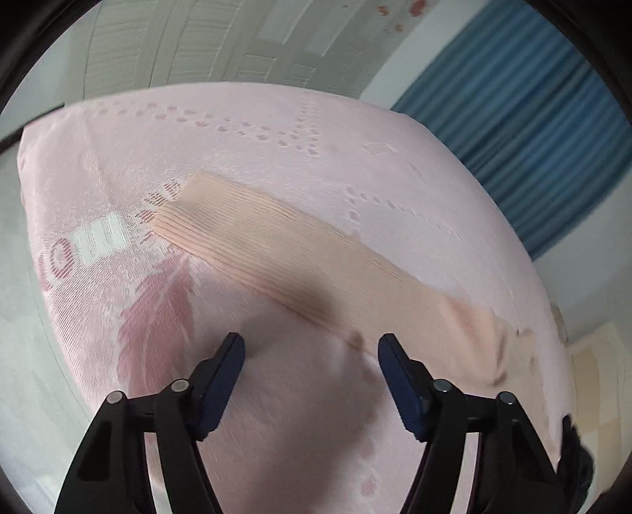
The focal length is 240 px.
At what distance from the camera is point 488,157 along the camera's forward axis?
4.802ft

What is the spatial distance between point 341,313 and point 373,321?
0.093 feet

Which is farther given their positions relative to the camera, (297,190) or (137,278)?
(297,190)

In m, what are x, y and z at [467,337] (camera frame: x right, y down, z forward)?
(0.175, 0.070, 0.227)

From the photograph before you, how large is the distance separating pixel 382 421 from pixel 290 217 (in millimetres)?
167

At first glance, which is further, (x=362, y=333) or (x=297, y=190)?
(x=297, y=190)

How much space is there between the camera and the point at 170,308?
11.2 cm

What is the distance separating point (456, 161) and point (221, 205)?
4.460 feet

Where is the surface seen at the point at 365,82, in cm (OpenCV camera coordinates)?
(50.4, -183.2, 174.1)

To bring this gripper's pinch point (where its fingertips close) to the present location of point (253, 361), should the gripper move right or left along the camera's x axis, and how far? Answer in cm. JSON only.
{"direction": "left", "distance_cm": 3.1}

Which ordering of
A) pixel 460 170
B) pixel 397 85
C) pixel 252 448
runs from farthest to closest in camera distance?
pixel 397 85 → pixel 460 170 → pixel 252 448

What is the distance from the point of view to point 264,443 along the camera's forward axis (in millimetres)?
99

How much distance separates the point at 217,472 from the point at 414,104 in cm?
241.7

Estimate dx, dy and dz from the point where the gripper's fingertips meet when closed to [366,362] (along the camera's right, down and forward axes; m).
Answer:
(0.037, 0.024, 0.024)

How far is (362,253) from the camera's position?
214 mm

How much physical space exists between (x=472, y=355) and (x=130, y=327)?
30.4 cm

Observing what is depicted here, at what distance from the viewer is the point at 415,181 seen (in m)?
0.434

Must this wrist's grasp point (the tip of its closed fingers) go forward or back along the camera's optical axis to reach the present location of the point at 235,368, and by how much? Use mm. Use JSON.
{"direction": "back", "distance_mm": 29}

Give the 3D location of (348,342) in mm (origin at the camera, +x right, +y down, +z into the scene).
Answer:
(24, 45, 156)

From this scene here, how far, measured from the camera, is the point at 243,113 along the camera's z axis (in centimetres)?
26.4

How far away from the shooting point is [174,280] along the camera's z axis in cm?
12.1

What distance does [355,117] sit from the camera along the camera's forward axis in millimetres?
502

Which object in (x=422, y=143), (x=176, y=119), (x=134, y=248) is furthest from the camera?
(x=422, y=143)

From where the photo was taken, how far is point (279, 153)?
244 mm

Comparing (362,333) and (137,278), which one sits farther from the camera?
(362,333)

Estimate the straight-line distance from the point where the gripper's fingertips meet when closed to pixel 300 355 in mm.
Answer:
14

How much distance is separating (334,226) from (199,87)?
32.1cm
